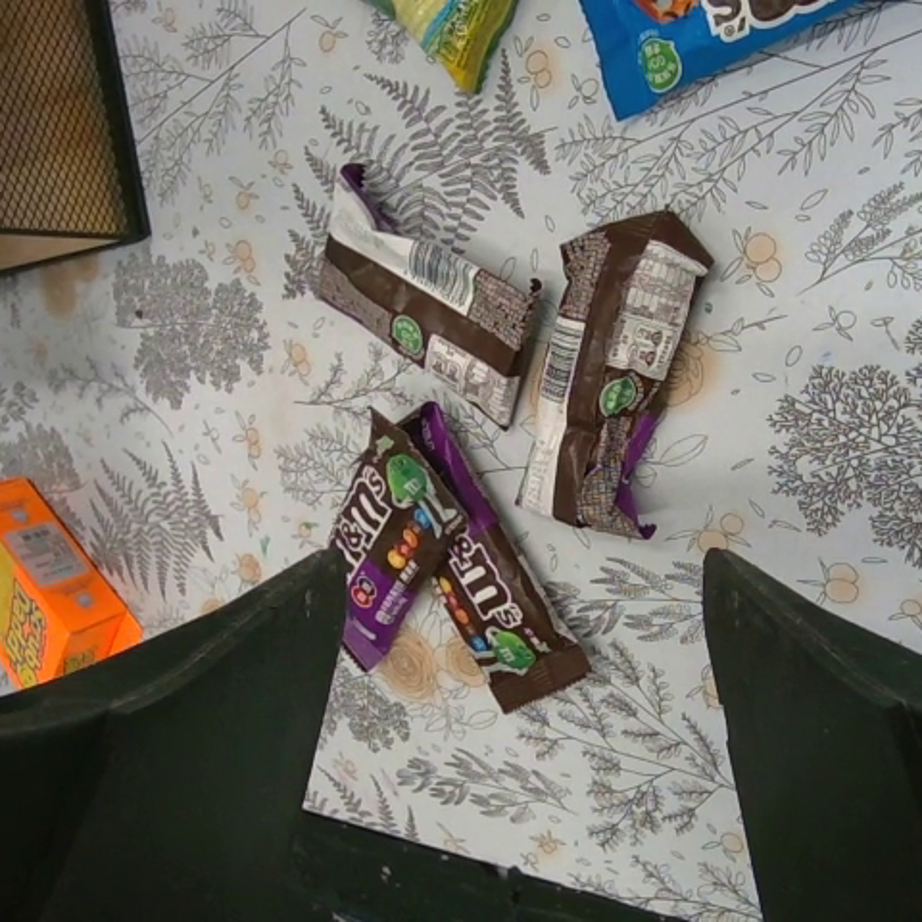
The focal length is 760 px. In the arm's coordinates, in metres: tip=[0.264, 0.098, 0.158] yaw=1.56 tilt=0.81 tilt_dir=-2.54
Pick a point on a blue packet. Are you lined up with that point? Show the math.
Blue packet: at (657, 47)
Where the gripper would land if it went straight down: (737, 442)
Gap right in the picture ≈ -0.027 m
Gap up in the picture ≈ 0.129 m
Picture right, in the arm's axes = (cos(yaw), sin(yaw)) = (cos(1.56), sin(1.56)) = (0.011, 1.000)
Picture up, in the arm's axes = (-sin(yaw), cos(yaw)) = (-1.000, 0.011)
Move = gap right × picture right + gap up × picture up = -0.027 × (0.011, 1.000) + 0.129 × (-1.000, 0.011) = (-0.129, -0.026) m
Goal = tip + move = (0.264, 0.098) + (-0.129, -0.026) = (0.135, 0.072) m
Distance to move = √((-0.129)² + (-0.026)²) = 0.132 m
Lined up (within 0.02 m)? 0.132 ≥ 0.02, so no
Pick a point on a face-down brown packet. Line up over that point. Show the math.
Face-down brown packet: at (448, 315)
Where the gripper would land if it went straight down: (737, 442)
Gap right in the picture ≈ -0.112 m
Gap up in the picture ≈ 0.043 m
Picture right, in the arm's axes = (cos(yaw), sin(yaw)) = (cos(1.56), sin(1.56)) = (0.011, 1.000)
Picture up, in the arm's axes = (-sin(yaw), cos(yaw)) = (-1.000, 0.011)
Move = gap right × picture right + gap up × picture up = -0.112 × (0.011, 1.000) + 0.043 × (-1.000, 0.011) = (-0.044, -0.112) m
Goal = tip + move = (0.264, 0.098) + (-0.044, -0.112) = (0.220, -0.014) m
Distance to move = √((-0.044)² + (-0.112)²) = 0.120 m
Lined up before the move (within 0.02 m)? 0.120 ≥ 0.02, so no
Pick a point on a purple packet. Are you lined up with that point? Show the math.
Purple packet: at (398, 523)
Where the gripper would land if it went straight down: (737, 442)
Gap right in the picture ≈ -0.139 m
Gap up in the picture ≈ -0.045 m
Picture right, in the arm's axes = (cos(yaw), sin(yaw)) = (cos(1.56), sin(1.56)) = (0.011, 1.000)
Picture up, in the arm's axes = (-sin(yaw), cos(yaw)) = (-1.000, 0.011)
Move = gap right × picture right + gap up × picture up = -0.139 × (0.011, 1.000) + (-0.045) × (-1.000, 0.011) = (0.043, -0.139) m
Goal = tip + move = (0.264, 0.098) + (0.043, -0.139) = (0.307, -0.041) m
Distance to move = √(0.043² + (-0.139)²) = 0.145 m
Lined up (within 0.02 m)? 0.145 ≥ 0.02, so no
